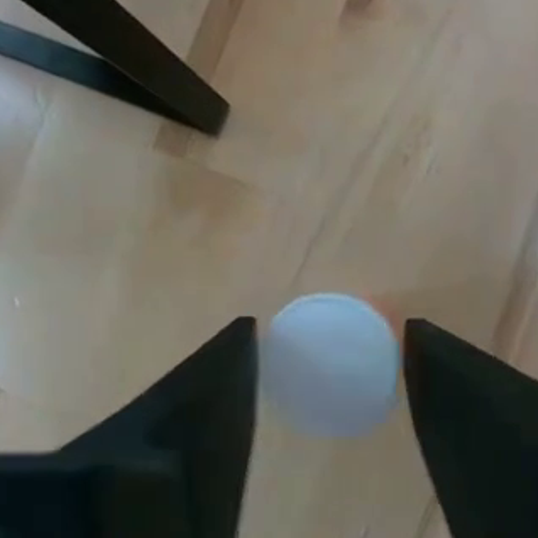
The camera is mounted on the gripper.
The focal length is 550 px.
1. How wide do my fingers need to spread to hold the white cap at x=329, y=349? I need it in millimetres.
About 25 millimetres
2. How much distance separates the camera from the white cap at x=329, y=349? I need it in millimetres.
About 99 millimetres
